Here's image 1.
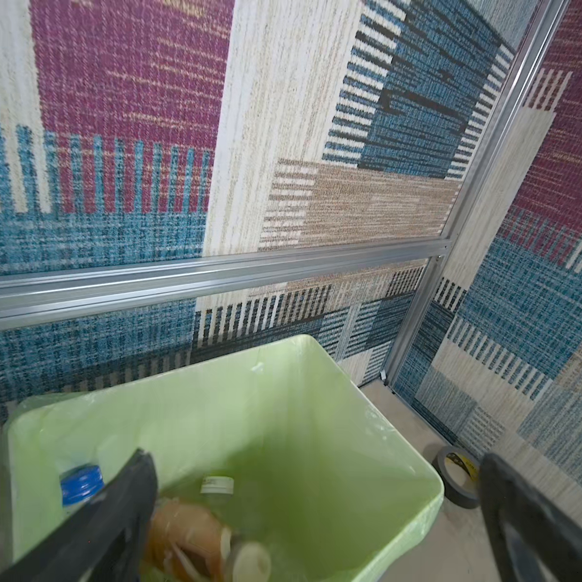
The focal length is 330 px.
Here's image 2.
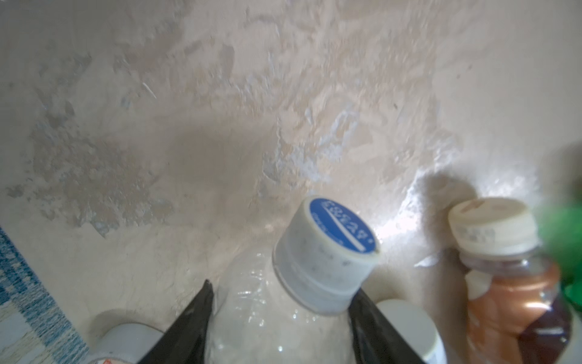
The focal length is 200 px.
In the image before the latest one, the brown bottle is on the left.
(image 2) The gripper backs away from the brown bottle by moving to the left.
